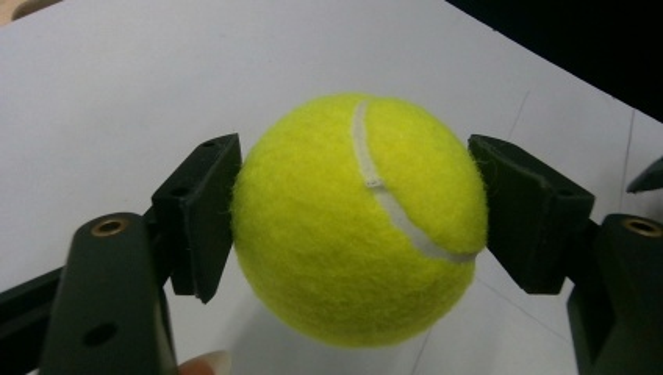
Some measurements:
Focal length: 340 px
Distance of the yellow-green tennis ball from the lens? Roughly is fine. Reply in plain English.
Somewhere near 71 mm.
Hey, how wide's the yellow-green tennis ball? Roughly is fine. Reply in plain English.
Maybe 63 mm.
